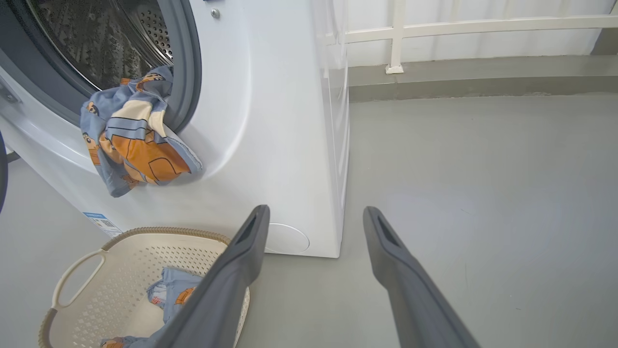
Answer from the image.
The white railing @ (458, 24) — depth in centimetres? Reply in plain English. From the viewpoint of this photo, the white railing @ (458, 24) is 80.3cm away.
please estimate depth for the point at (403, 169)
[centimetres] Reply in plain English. The point at (403, 169) has a depth from the camera of 64.9cm.
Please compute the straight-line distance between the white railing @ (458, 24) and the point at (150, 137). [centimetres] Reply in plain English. Going straight from the white railing @ (458, 24) to the point at (150, 137) covers 100.0cm.
